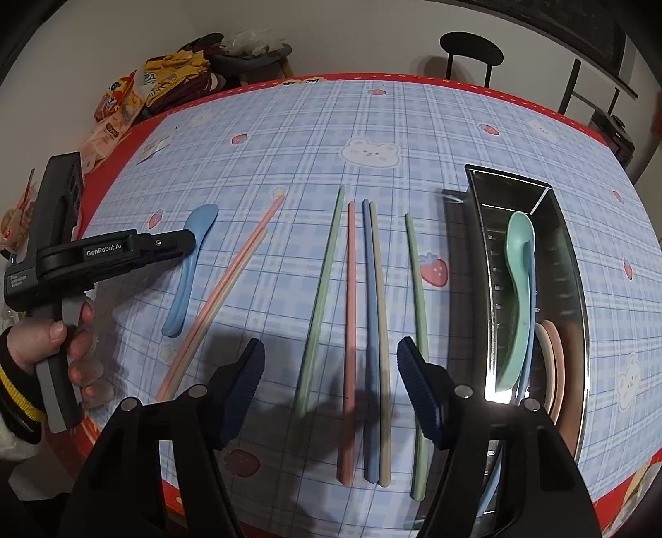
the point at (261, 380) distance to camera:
16.9 cm
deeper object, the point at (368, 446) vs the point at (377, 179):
the point at (377, 179)
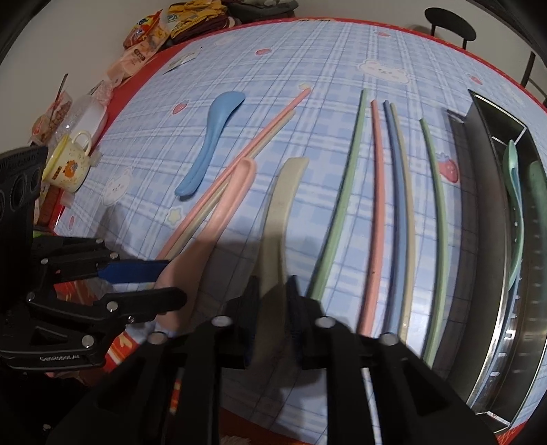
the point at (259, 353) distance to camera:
11.8 cm
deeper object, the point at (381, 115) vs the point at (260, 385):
the point at (381, 115)
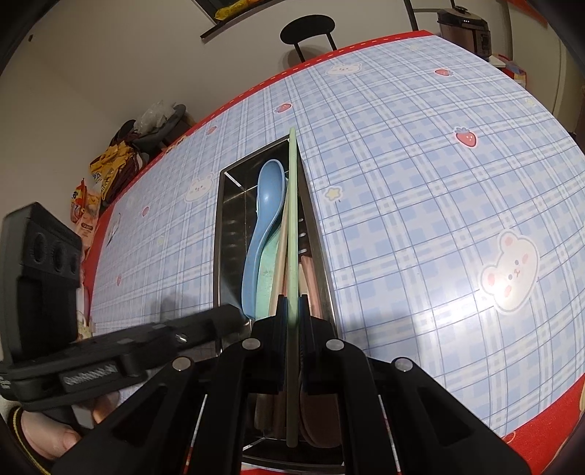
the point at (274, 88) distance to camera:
36.9 cm
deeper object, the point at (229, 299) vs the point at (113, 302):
the point at (113, 302)
